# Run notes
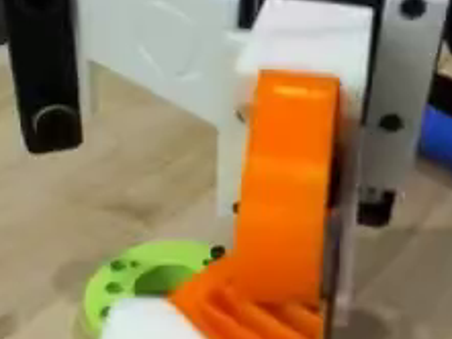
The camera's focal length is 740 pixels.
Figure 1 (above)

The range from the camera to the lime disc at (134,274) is 411 millimeters.
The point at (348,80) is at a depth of 178 millimeters.
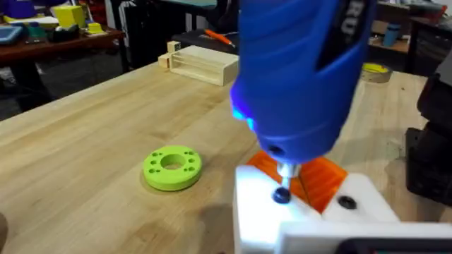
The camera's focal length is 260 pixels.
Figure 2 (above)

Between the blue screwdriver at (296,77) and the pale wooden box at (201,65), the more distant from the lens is the pale wooden box.
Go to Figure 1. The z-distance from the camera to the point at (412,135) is 240 millimeters.
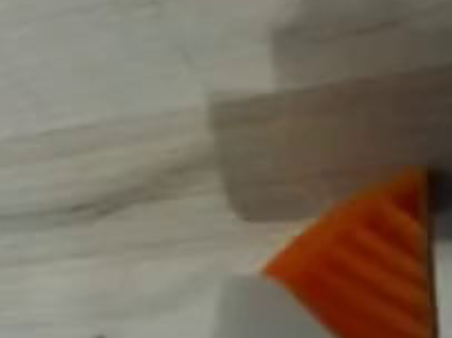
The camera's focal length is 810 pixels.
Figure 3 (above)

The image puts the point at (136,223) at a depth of 192 millimeters.
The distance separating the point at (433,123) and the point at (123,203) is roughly 71 millimeters.
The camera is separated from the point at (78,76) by 172 millimeters.
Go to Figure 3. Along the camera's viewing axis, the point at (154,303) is 206 millimeters out.
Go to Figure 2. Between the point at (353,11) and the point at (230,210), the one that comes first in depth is the point at (353,11).
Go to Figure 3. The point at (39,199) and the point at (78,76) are 34 millimeters apart.
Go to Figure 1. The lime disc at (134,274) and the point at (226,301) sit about 255 millimeters from each other.
